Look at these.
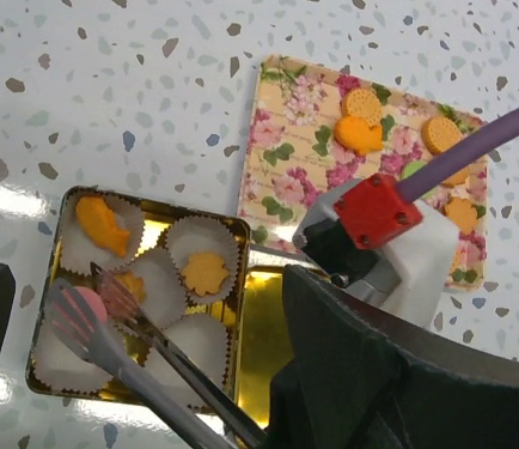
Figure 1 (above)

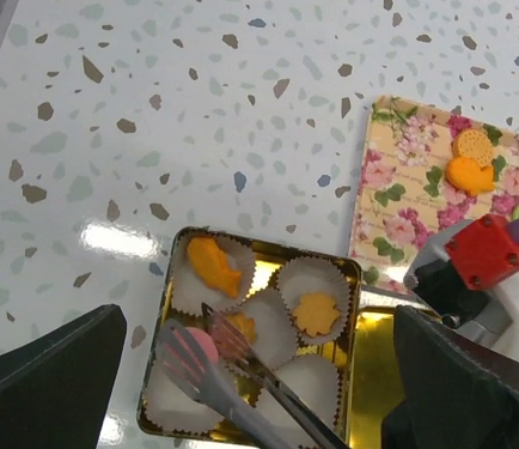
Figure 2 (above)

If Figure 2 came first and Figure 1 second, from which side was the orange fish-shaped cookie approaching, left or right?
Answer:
right
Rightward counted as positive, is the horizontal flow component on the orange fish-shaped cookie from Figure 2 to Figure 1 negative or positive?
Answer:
negative
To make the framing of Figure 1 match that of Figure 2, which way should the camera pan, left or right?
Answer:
left
